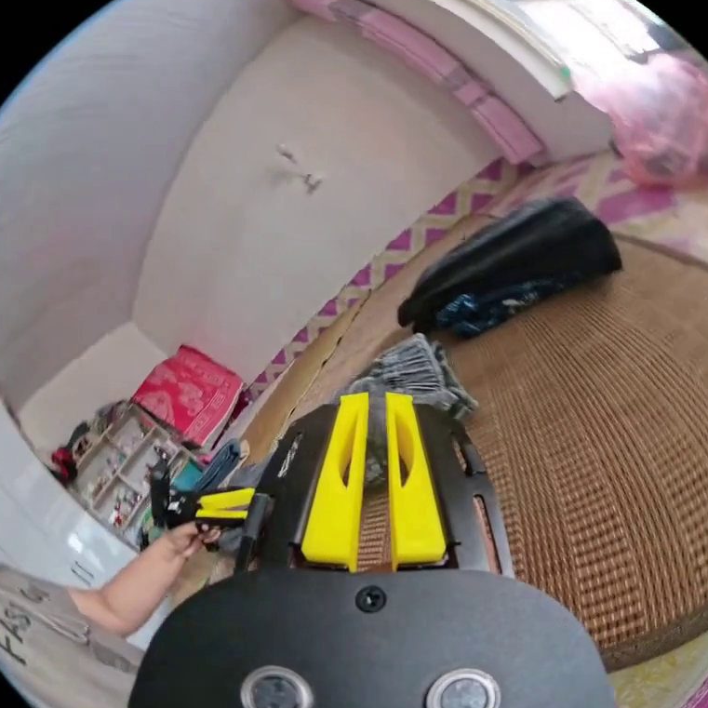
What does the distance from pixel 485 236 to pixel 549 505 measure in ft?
1.291

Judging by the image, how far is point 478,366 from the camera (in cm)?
28.9

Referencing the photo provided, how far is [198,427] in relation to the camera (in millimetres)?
2184

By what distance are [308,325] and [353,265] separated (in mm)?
606

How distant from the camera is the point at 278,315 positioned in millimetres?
2170

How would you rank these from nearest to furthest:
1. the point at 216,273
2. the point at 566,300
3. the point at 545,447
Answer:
the point at 545,447, the point at 566,300, the point at 216,273

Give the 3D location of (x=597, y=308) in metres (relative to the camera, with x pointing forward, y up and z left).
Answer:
(0.193, 0.057, -0.236)

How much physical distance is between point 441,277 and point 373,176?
4.703ft

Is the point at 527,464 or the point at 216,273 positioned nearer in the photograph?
the point at 527,464

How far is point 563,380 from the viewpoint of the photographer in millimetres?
177

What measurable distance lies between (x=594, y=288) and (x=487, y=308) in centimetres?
14.1

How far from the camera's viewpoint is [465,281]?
1.134 feet

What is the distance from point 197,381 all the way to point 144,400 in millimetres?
567

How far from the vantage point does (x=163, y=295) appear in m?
2.304

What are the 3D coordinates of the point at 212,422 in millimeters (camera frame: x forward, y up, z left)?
(2274, -596, 1344)

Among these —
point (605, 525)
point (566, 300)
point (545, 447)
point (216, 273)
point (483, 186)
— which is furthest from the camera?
point (216, 273)

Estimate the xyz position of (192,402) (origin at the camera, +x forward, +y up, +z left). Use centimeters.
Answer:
(229.4, -40.6, 156.5)

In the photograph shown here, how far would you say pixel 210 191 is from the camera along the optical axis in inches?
66.31

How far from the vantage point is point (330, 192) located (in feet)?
5.160

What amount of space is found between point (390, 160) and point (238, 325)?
177.3cm

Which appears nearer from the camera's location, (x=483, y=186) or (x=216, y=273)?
(x=483, y=186)

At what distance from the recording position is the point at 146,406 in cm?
206.0

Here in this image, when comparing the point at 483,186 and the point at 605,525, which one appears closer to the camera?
the point at 605,525
